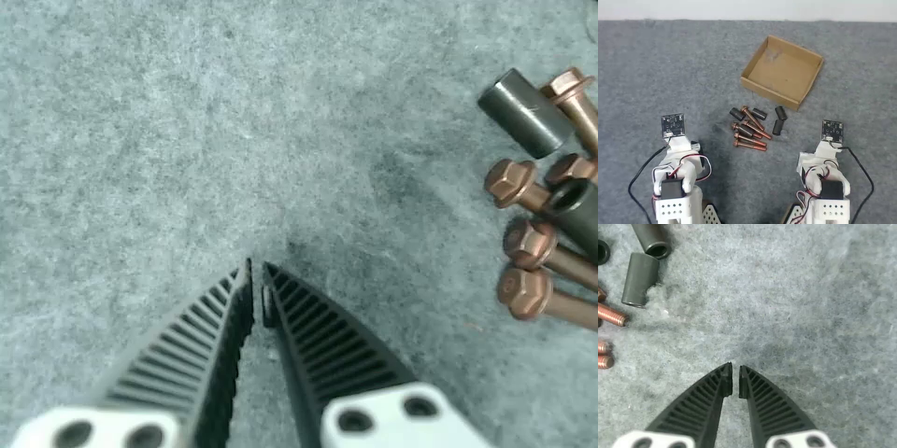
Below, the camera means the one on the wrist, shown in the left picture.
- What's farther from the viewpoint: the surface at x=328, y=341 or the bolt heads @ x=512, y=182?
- It's the bolt heads @ x=512, y=182.
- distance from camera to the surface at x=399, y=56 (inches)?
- 6.8 in or so.
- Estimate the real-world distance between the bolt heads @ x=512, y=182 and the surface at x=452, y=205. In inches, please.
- The distance is about 0.9 in.
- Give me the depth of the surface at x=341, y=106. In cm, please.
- Close to 17.2 cm.
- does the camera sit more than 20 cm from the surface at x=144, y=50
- nope
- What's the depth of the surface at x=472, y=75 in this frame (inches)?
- 6.9 in.
